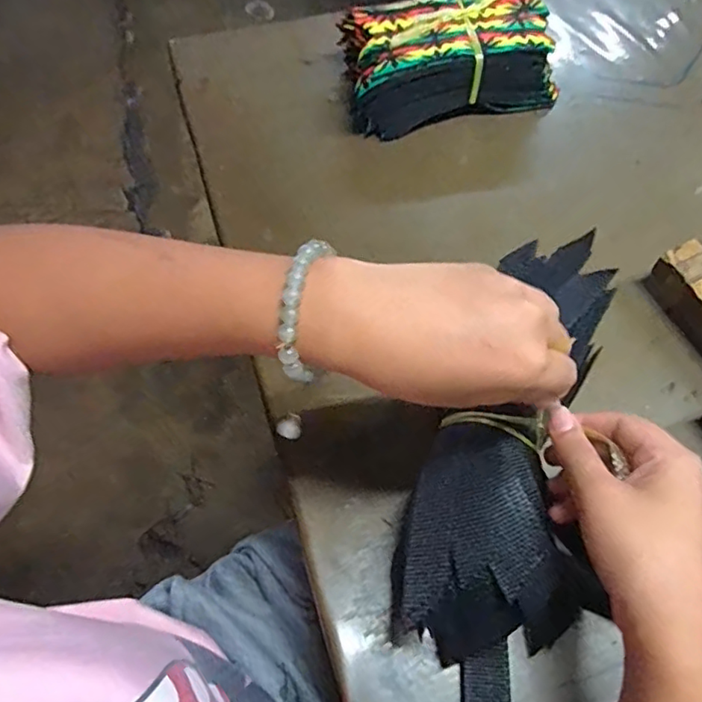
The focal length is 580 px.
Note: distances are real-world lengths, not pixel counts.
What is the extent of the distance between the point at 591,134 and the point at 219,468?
0.924m

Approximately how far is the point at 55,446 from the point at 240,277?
121.1cm

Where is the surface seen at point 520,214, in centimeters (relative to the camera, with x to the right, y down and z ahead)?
(14.5, -11.5, 49.3)

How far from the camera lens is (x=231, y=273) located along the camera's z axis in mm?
274

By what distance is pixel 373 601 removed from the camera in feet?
1.138

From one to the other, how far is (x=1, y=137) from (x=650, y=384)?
6.643 ft

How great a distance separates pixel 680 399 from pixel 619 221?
0.578ft

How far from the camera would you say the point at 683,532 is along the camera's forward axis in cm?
23.4

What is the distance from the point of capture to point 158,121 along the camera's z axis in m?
1.696

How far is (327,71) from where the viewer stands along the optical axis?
0.602 metres

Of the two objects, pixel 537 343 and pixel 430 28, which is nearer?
pixel 537 343

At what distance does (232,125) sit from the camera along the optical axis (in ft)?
1.859

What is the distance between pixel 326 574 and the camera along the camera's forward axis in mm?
357

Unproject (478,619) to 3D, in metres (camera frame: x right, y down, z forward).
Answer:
(0.076, 0.161, 0.331)

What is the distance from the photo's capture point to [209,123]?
57.5 centimetres

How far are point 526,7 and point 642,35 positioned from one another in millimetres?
172

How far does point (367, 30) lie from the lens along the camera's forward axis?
53.7 centimetres

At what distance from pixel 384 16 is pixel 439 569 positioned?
47.4cm

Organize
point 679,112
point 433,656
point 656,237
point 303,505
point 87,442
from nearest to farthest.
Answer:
point 433,656, point 303,505, point 656,237, point 679,112, point 87,442

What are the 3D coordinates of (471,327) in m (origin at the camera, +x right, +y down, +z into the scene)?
(0.051, -0.010, 0.242)

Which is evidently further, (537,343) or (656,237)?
(656,237)

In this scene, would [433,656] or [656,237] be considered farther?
[656,237]

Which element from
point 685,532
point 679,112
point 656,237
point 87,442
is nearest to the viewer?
point 685,532
